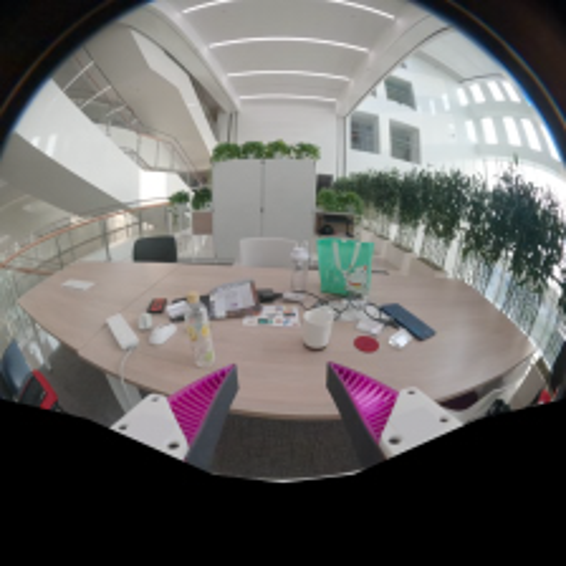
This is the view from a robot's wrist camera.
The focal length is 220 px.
> Do you have the teal bag in sight?
yes
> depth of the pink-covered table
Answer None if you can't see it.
None
> Range to the long oval wooden table seen at (253, 370)? Answer None if you can't see it.
Somewhere near 58.4cm.
> Looking from the camera, how much further away is the point at (327, 157) than the point at (312, 178)?
About 410.2cm.
